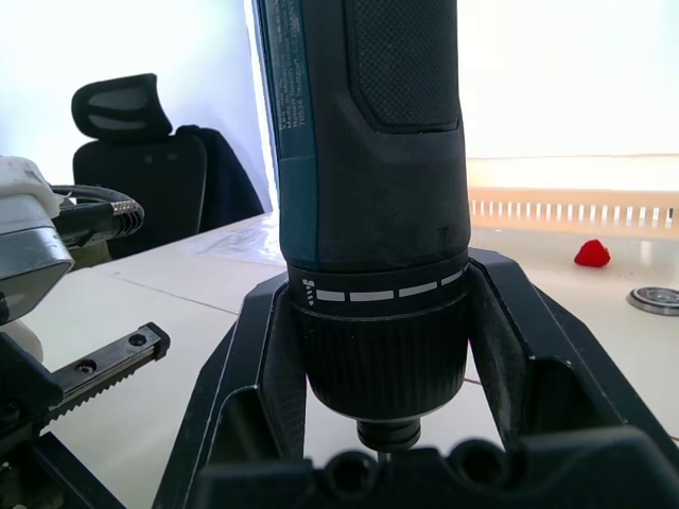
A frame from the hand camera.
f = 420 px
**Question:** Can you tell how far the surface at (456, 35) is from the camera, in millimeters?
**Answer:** 75 millimeters

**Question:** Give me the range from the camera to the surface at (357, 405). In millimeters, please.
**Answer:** 83 millimeters

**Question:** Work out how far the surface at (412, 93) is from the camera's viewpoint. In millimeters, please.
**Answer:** 69 millimeters

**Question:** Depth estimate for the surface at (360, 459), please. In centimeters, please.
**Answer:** 5 centimeters

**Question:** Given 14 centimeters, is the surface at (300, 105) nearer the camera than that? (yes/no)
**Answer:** Yes

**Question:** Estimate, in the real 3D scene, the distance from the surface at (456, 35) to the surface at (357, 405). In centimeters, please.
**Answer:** 7 centimeters

